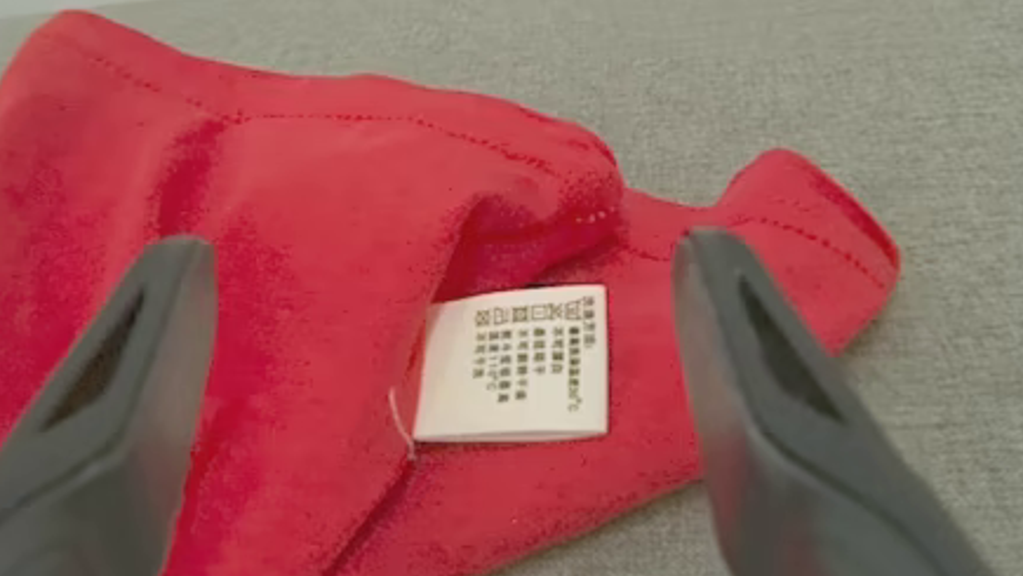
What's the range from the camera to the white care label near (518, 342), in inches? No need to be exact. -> Approx. 8 in.
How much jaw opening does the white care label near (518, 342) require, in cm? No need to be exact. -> Approx. 3 cm.
